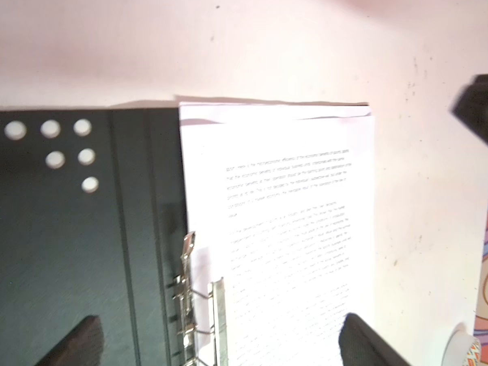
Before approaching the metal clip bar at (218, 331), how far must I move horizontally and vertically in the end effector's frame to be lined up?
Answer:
Right by 0.4 cm, then down by 10.2 cm
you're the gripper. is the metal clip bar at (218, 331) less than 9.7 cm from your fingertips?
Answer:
No
